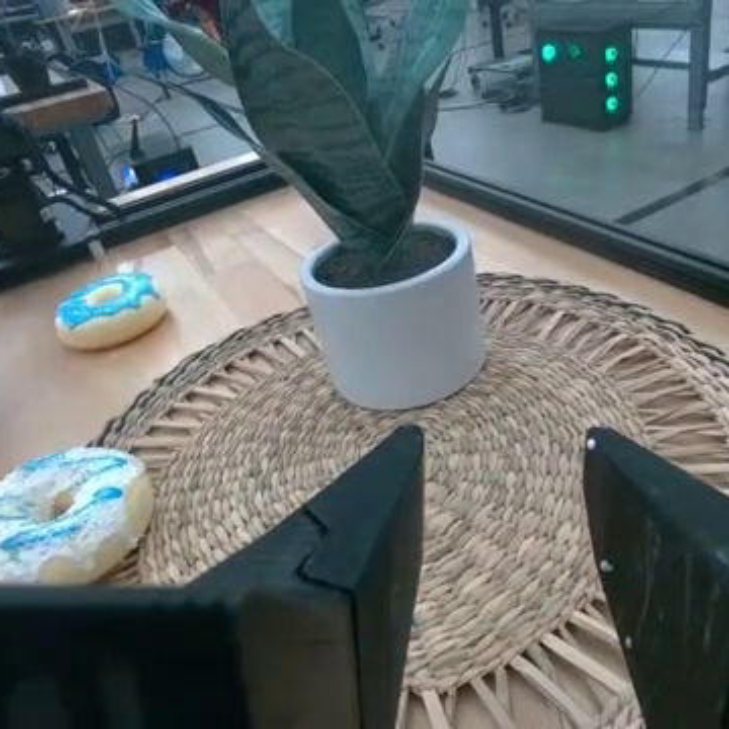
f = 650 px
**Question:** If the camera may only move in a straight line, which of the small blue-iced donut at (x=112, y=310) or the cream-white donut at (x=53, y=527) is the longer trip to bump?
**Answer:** The small blue-iced donut

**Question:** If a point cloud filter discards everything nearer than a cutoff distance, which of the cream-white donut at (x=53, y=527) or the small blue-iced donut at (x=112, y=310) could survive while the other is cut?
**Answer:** The small blue-iced donut

